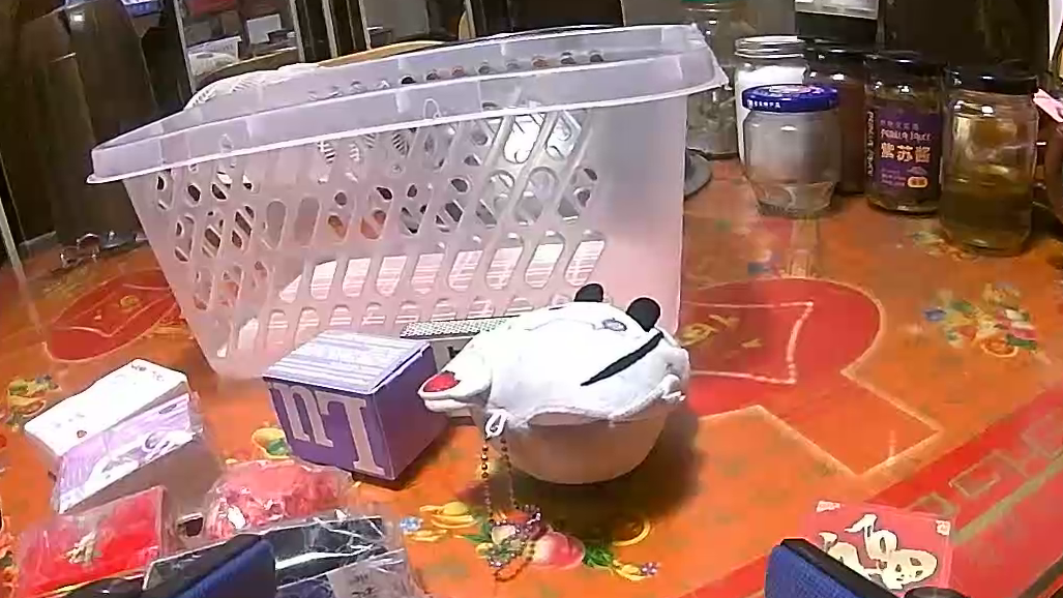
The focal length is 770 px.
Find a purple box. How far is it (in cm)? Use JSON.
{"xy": [350, 414], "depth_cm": 26.7}
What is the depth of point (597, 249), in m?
0.296
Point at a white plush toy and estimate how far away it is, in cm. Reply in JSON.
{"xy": [568, 383], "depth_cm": 22.2}
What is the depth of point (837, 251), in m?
0.414
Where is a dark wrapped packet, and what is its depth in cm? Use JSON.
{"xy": [336, 595], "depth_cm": 19.1}
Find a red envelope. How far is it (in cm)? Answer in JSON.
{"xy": [885, 541], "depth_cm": 21.6}
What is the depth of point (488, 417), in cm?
23.1
